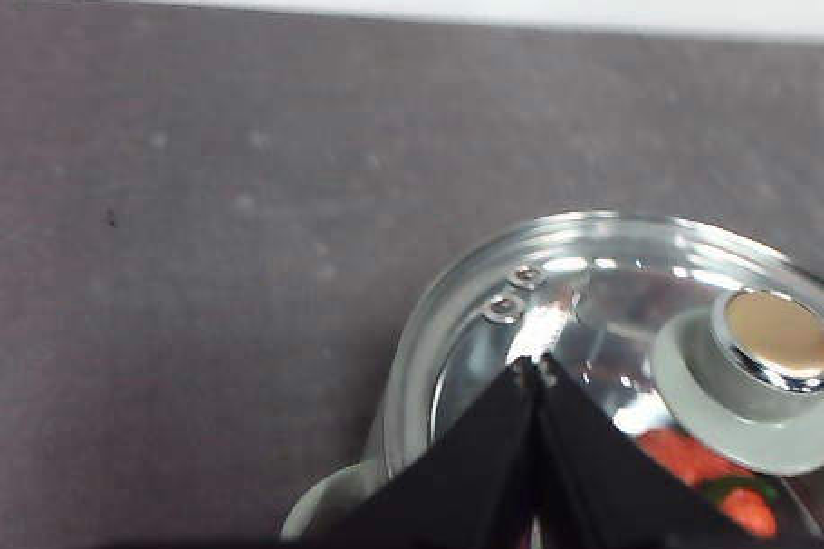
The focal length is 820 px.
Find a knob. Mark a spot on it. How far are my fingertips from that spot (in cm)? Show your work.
Where the fingertips would meet: pixel (532, 381), depth ≈ 13.3 cm
Knob: pixel (763, 365), depth ≈ 25.9 cm
Ahead = object depth - fingertip depth = 25.9 - 13.3 = 12.6 cm
Right of the fingertips ≈ 7.2 cm
Down from the fingertips ≈ 2.0 cm
Total distance = √(ahead² + right² + down²) = √(12.6² + 7.2² + 2.0²) = 14.6 cm
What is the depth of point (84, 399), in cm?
41.0
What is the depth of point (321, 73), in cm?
68.4
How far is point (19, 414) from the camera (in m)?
0.40
